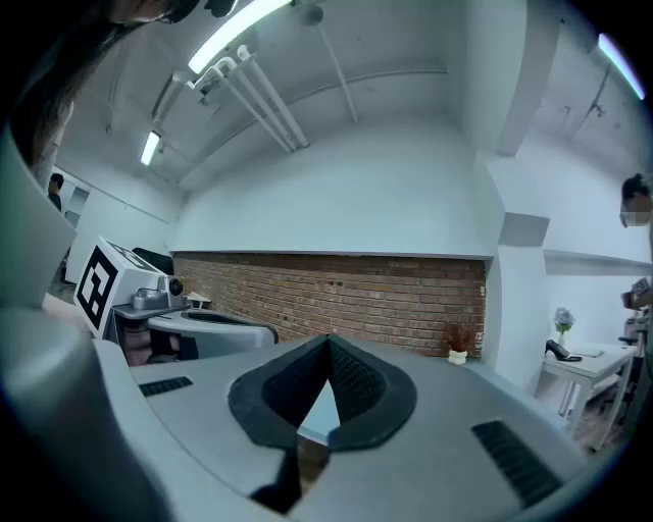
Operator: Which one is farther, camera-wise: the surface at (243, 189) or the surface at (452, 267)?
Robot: the surface at (243, 189)
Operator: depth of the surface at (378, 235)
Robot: 104.6 cm
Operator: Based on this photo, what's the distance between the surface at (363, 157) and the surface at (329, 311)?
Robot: 141.7 cm
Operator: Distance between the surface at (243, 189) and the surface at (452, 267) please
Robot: 258.6 cm
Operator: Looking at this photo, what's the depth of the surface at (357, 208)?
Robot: 115.8 cm
